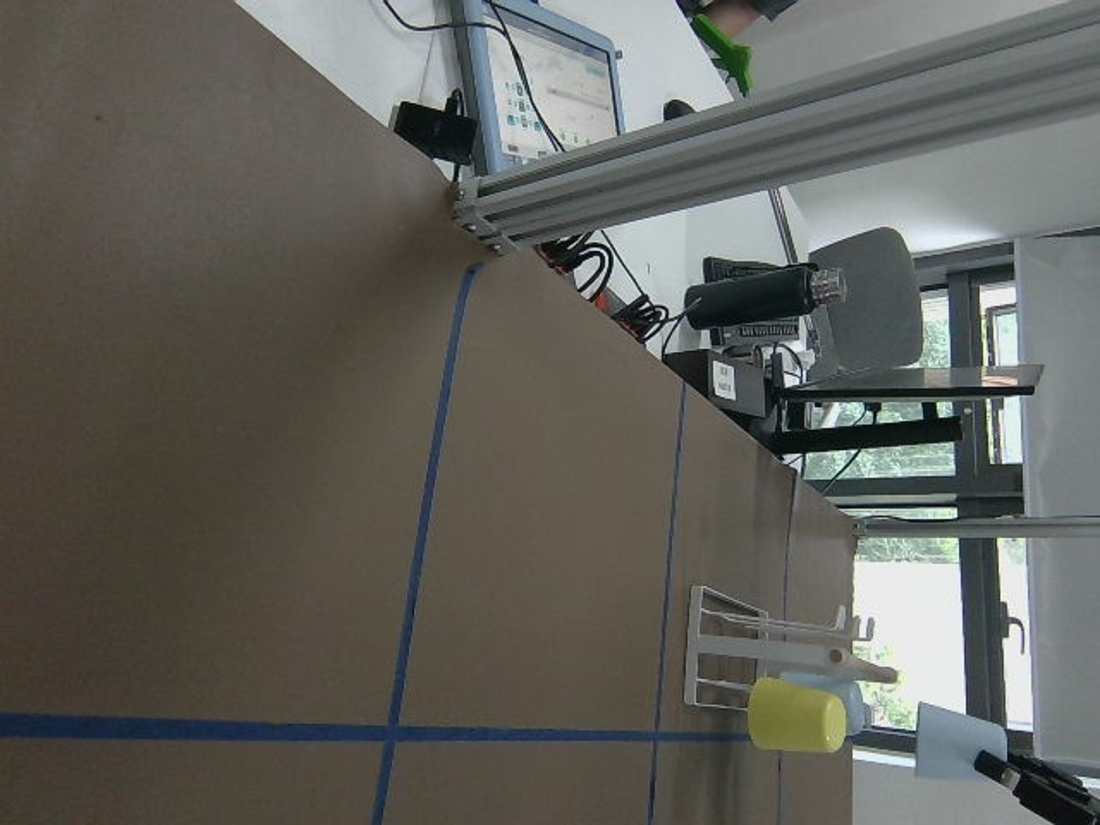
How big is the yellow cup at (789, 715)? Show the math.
Real size ≈ 9.9 cm
Endpoints: (747, 711), (845, 722)
Apparent size = √((845 − 747)² + (722 − 711)²) = 99 px
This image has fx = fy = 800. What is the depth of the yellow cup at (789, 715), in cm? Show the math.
Depth = focal length × real size ÷ apparent size = 800 × 9.9 ÷ 99 = 80.0 cm
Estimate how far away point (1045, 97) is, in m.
0.426
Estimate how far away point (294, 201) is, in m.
0.493
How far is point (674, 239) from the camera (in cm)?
121.3
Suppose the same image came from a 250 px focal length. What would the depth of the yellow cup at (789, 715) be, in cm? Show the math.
Depth = focal length × real size ÷ apparent size = 250 × 9.9 ÷ 99 = 25.0 cm
